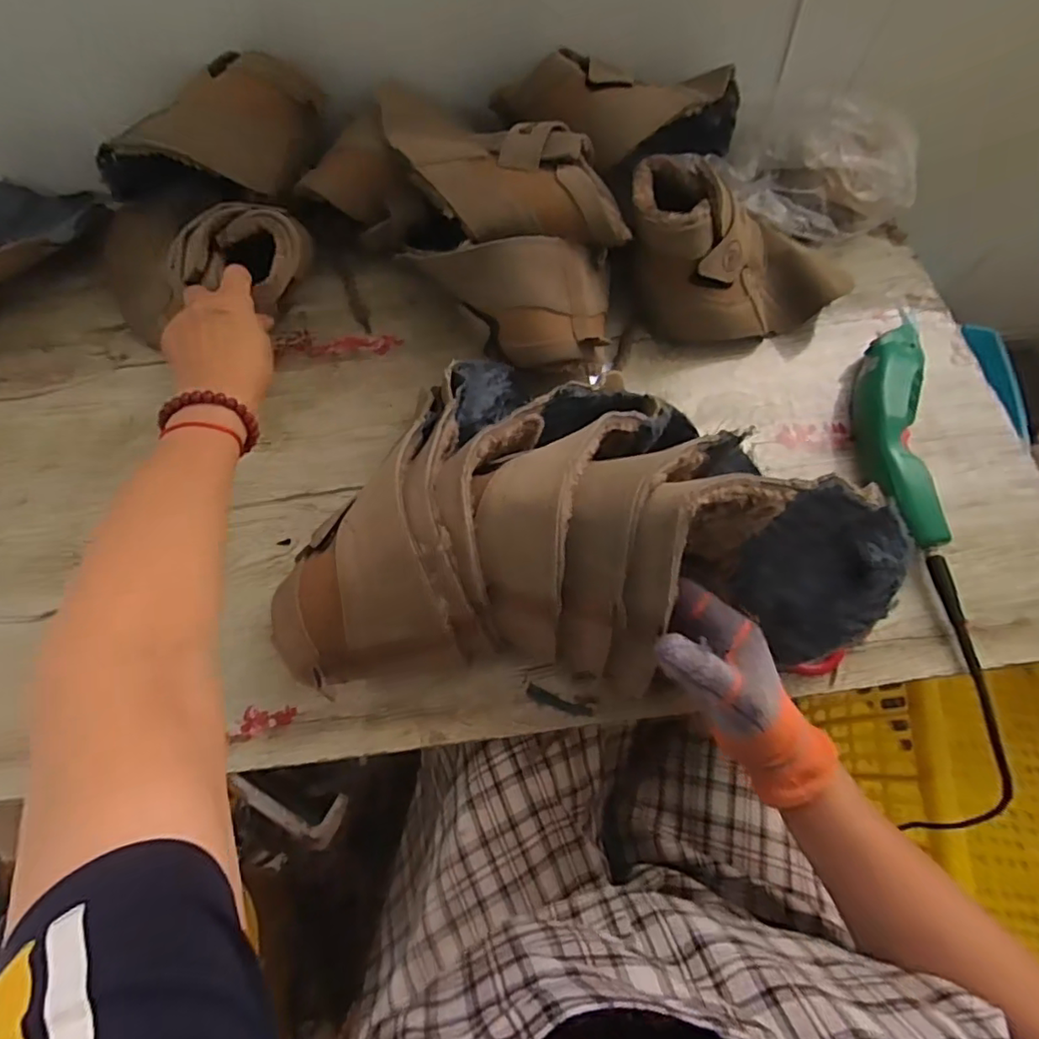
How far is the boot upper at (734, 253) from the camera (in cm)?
57.7
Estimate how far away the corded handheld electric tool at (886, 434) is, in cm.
53.7
